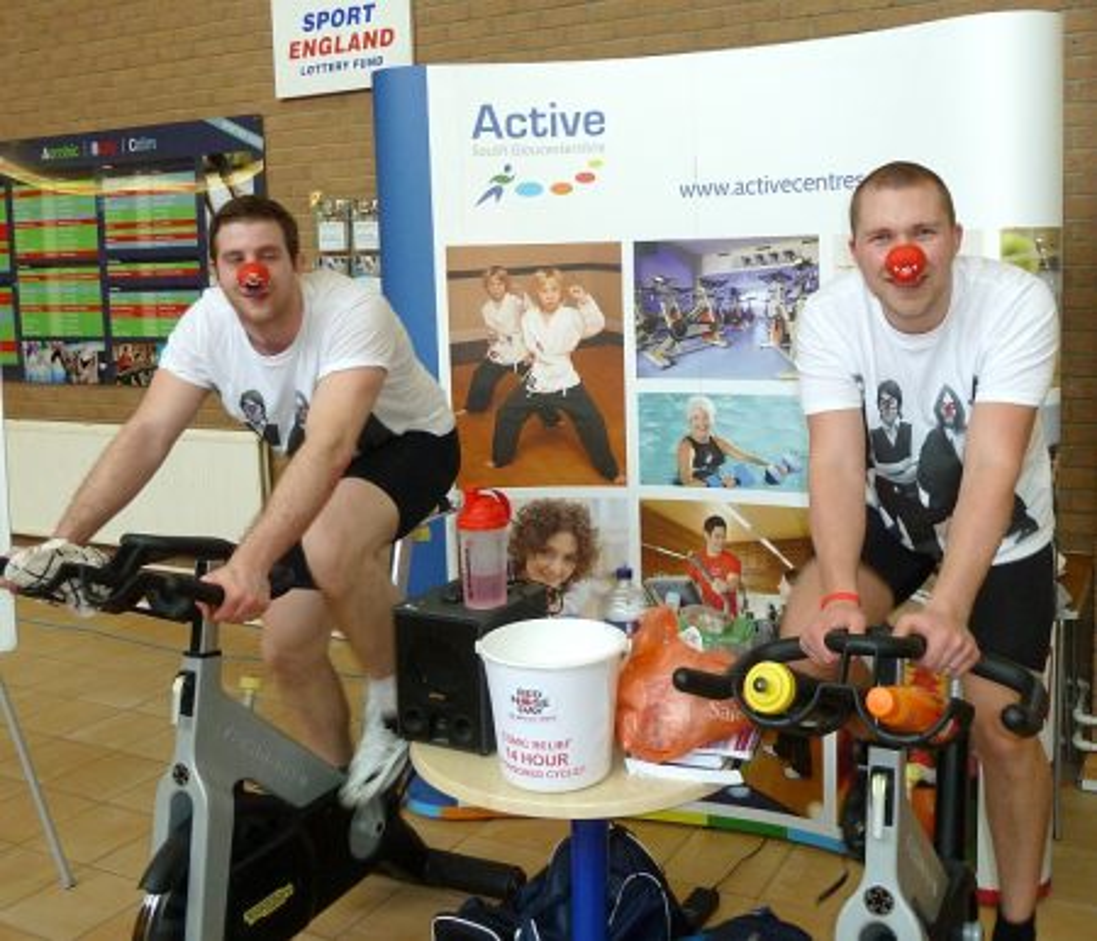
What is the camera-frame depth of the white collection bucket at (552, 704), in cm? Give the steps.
Edge pixels: (552, 617), (552, 793)
Real span across the line of sight: about 24.3 cm
Apparent span = 793 - 617 = 176 px
Focal length: about 1220 px
Distance = focal length * real span / apparent span = 1220 * 24.3 / 176 = 168.4 cm
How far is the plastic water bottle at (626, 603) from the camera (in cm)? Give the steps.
Edge pixels: (631, 568), (614, 625)
Real span across the line of sight: about 13.8 cm
Apparent span = sqrt((631 - 614)^2 + (625 - 568)^2) = 59 px
Distance = focal length * real span / apparent span = 1220 * 13.8 / 59 = 285.4 cm
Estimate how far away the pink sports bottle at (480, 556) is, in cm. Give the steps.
Edge pixels: (485, 489), (480, 609)
Real span across the line of sight: about 20.6 cm
Apparent span = sqrt((485 - 480)^2 + (609 - 489)^2) = 120 px
Distance = focal length * real span / apparent span = 1220 * 20.6 / 120 = 209.4 cm
